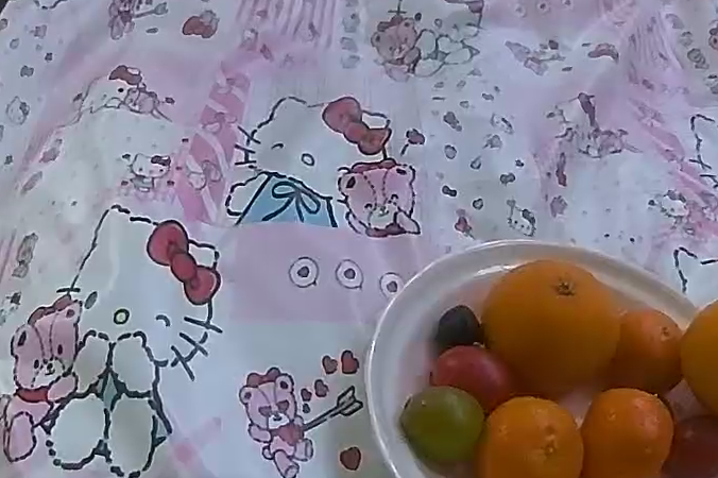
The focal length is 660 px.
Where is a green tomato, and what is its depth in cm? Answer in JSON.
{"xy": [438, 422], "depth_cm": 24.9}
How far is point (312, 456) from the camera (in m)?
0.259
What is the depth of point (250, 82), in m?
0.427
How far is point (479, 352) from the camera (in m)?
0.277
